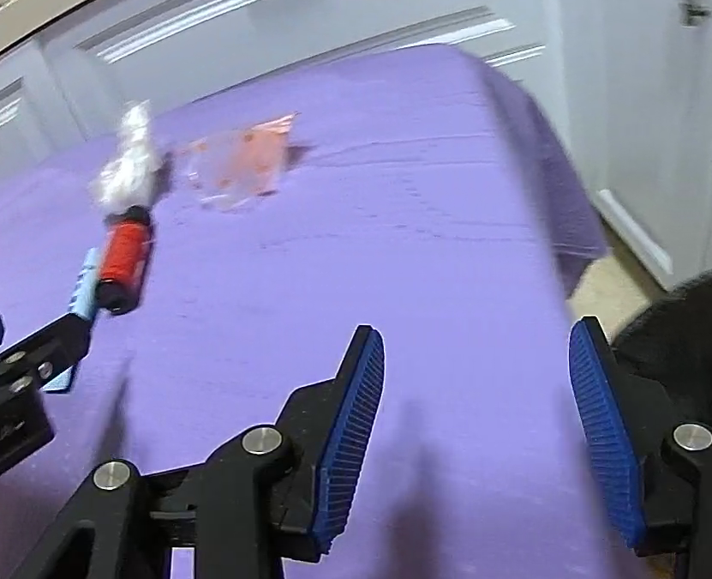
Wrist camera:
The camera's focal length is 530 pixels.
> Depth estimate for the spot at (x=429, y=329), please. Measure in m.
roughly 0.195 m
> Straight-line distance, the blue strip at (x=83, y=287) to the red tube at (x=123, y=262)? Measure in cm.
roughly 3.2 cm
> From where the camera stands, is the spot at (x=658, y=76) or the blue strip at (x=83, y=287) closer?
the blue strip at (x=83, y=287)
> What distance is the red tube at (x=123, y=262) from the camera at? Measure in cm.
roughly 26.4 cm
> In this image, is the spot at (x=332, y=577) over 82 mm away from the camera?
yes
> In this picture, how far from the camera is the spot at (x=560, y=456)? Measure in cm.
roughly 14.6 cm
